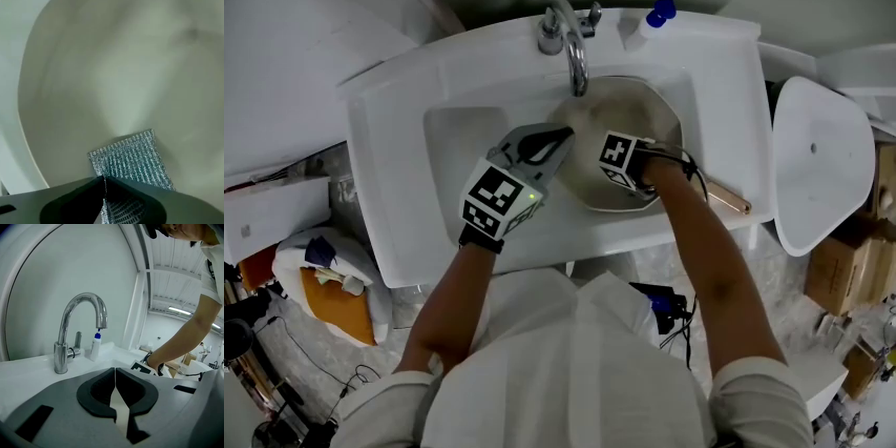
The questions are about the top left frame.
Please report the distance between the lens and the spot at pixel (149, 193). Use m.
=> About 0.058 m from the camera.
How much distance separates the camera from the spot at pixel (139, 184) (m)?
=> Close to 0.074 m.
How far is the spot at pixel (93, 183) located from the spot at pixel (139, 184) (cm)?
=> They're about 4.3 cm apart.
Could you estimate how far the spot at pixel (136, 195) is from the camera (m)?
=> About 0.057 m from the camera.
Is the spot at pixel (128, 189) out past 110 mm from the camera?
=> no
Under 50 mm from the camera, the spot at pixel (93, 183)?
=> no
